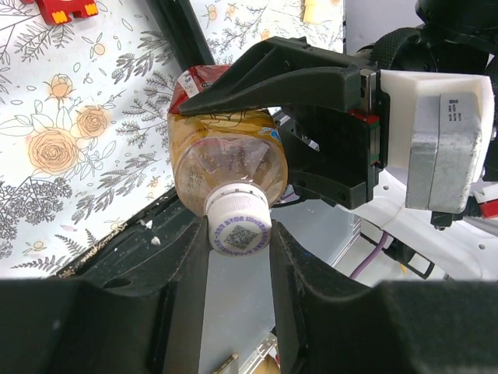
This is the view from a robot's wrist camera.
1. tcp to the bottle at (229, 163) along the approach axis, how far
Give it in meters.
0.031 m along the approach axis.
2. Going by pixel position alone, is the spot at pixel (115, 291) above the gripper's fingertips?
No.
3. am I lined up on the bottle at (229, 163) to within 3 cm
Yes
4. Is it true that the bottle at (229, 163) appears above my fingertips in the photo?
Yes.
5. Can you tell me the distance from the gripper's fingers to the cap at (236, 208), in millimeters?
20 mm, roughly.
